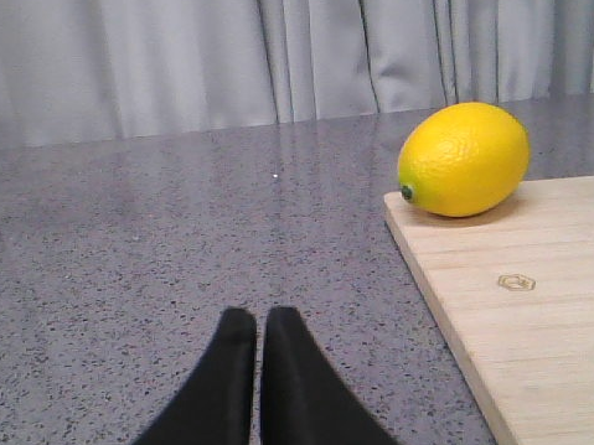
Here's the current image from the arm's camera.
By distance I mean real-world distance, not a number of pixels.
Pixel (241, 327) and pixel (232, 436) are 0.030 m apart.
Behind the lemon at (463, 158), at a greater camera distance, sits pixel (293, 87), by 0.370 m.
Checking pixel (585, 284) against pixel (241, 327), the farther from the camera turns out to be pixel (585, 284).
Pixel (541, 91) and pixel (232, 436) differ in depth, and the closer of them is pixel (232, 436).
